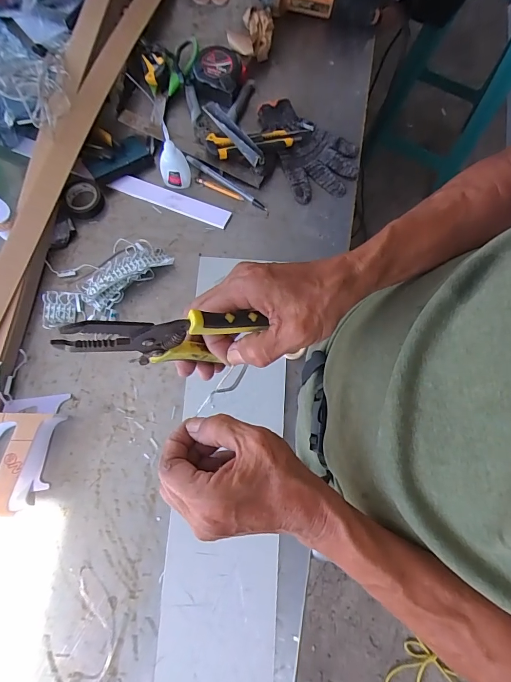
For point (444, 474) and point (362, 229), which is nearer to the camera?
point (444, 474)

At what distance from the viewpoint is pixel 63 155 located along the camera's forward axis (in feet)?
1.820

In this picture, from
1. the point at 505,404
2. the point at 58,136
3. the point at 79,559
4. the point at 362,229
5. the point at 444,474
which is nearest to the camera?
the point at 505,404

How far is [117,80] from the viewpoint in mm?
630

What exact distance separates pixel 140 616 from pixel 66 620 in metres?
0.086

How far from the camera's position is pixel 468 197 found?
1.057 ft

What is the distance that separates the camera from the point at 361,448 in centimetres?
30.4

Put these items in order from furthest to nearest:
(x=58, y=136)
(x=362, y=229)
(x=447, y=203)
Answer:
1. (x=362, y=229)
2. (x=58, y=136)
3. (x=447, y=203)

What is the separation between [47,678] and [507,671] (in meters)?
0.474

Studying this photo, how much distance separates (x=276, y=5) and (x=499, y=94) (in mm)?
984

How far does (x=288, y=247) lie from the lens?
1.930ft

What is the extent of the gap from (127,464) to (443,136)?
1773 mm

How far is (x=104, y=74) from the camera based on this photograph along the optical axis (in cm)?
61.5

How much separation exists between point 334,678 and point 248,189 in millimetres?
1321

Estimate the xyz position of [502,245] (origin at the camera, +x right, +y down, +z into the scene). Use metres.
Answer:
(0.187, -0.072, 0.284)

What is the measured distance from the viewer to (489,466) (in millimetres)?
238

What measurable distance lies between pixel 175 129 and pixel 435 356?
0.568 m

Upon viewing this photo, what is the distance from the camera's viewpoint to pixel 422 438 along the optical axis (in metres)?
0.269

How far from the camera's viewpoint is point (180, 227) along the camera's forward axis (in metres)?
0.590

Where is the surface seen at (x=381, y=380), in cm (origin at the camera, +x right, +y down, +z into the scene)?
(9.9, 3.1, 29.7)

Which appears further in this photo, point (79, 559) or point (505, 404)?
point (79, 559)

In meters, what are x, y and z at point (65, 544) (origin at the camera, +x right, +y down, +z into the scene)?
(-0.238, 0.255, 0.470)

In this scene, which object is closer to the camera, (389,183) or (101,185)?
(101,185)
